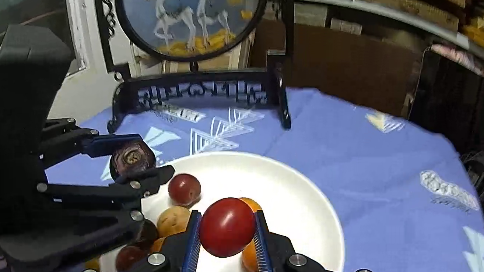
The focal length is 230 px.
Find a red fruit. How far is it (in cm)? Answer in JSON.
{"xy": [227, 225], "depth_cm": 10.8}
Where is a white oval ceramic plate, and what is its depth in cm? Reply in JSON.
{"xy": [297, 210], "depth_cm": 25.9}
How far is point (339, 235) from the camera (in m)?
0.20
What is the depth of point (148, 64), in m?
1.41
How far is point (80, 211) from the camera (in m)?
0.10
